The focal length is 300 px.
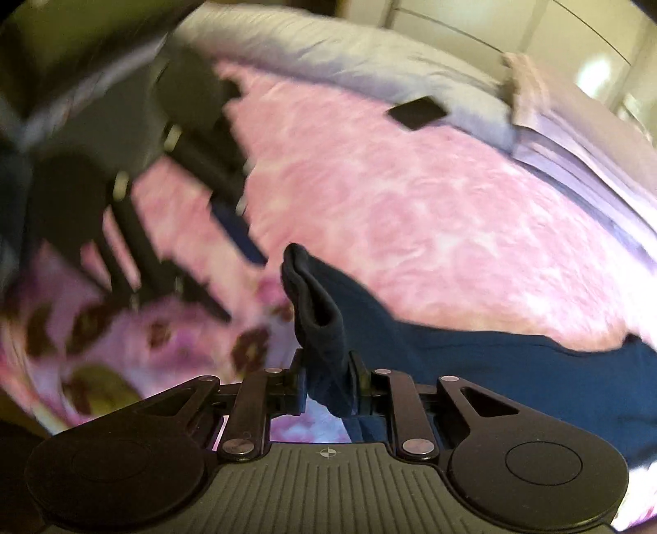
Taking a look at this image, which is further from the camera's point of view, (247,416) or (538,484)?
(247,416)

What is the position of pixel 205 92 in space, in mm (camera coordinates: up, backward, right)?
(113, -150, -69)

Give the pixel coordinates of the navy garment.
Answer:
(513, 369)

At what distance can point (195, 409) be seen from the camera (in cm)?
6.9

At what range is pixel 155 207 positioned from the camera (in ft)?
0.887

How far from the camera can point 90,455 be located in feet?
0.143

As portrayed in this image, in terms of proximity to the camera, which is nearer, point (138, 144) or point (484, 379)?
point (138, 144)

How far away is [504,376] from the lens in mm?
197

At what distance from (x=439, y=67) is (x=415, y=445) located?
0.819m

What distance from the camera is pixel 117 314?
19.8 cm

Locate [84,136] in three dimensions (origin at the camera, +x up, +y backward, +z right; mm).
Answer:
(76, -112, -124)

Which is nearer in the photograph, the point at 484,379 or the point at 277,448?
the point at 277,448

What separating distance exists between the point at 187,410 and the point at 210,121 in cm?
16.3

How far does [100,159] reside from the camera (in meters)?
0.125

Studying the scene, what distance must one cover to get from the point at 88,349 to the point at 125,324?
37 millimetres

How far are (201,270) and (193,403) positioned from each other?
0.187m

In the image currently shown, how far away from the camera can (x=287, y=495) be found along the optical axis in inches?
1.76

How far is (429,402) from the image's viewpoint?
0.081m
